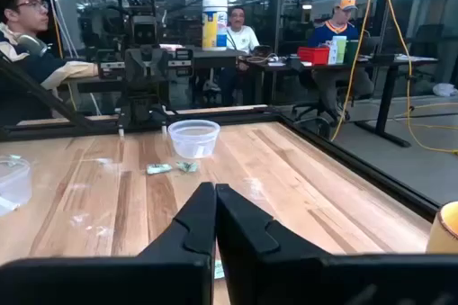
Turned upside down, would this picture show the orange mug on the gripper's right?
no
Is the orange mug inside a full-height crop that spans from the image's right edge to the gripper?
yes
